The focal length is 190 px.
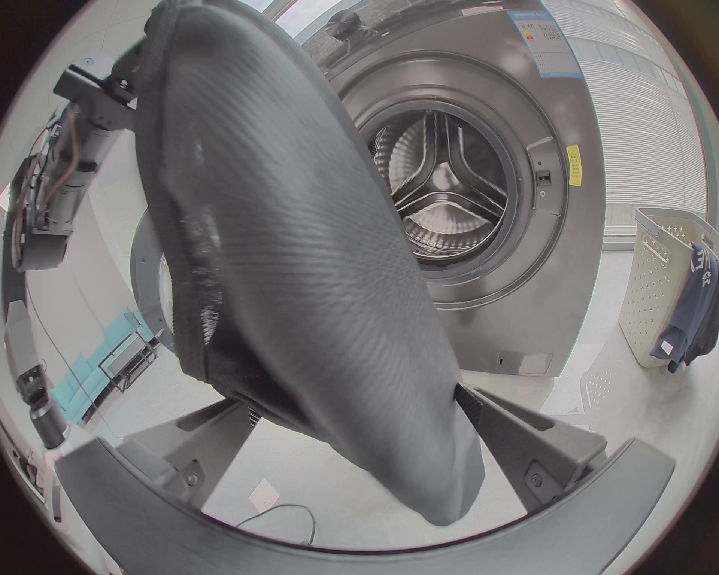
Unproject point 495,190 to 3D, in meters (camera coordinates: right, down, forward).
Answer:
(0.368, -0.263, 0.431)

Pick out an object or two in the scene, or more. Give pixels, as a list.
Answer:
- hanging garment (300, 261)

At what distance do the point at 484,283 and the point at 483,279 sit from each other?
10mm

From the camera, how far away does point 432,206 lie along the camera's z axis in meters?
0.553

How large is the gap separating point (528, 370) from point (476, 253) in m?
0.321

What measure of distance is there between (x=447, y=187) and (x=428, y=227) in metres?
0.136

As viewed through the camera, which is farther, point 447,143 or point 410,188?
point 410,188

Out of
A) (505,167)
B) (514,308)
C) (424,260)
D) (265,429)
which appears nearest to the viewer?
(505,167)

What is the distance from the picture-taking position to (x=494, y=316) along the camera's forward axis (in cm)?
33.3

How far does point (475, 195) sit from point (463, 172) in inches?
2.94

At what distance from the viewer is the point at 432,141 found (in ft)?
1.422

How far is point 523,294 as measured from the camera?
0.278m

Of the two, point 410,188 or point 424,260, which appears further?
point 410,188

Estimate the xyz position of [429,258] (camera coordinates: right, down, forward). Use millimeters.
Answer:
(152, -63, 414)

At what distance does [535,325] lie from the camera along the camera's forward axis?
0.291 metres

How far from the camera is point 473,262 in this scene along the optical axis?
30.9 cm

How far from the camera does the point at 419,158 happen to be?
0.481 meters

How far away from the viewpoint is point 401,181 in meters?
0.561
